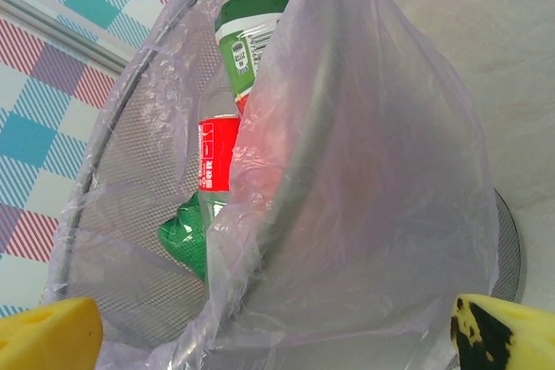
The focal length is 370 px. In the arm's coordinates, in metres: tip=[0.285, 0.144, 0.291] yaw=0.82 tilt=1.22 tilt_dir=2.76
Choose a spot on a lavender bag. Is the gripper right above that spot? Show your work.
Lavender bag: pixel (368, 184)
Spot straight below the gripper: (304, 323)
Offset right in the picture ~ 0.021 m
Offset up in the picture ~ 0.041 m
Picture right, in the arm's axes = (cos(yaw), sin(yaw)) = (cos(0.82), sin(0.82)) = (0.682, 0.731)
Picture up, in the arm's axes = (-sin(yaw), cos(yaw)) = (-0.731, 0.682)
Move = offset right * picture right + offset up * picture up = 0.021 * (0.682, 0.731) + 0.041 * (-0.731, 0.682) = (-0.016, 0.043) m
Target = tip + move = (0.285, 0.144) + (-0.016, 0.043) = (0.269, 0.187) m
Distance to move = sqrt((-0.016)**2 + 0.043**2) = 0.046 m
Lined up (within 0.02 m)? 0.046 >= 0.02, so no
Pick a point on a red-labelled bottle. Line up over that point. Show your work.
Red-labelled bottle: pixel (217, 155)
Spot straight below the gripper: (304, 323)
Offset right in the picture ~ -0.084 m
Offset up in the picture ~ 0.118 m
Picture right, in the arm's axes = (cos(yaw), sin(yaw)) = (cos(0.82), sin(0.82)) = (0.682, 0.731)
Picture up, in the arm's axes = (-sin(yaw), cos(yaw)) = (-0.731, 0.682)
Move = offset right * picture right + offset up * picture up = -0.084 * (0.682, 0.731) + 0.118 * (-0.731, 0.682) = (-0.144, 0.019) m
Target = tip + move = (0.285, 0.144) + (-0.144, 0.019) = (0.141, 0.163) m
Distance to move = sqrt((-0.144)**2 + 0.019**2) = 0.145 m
Lined up already (within 0.02 m)? 0.145 >= 0.02, so no
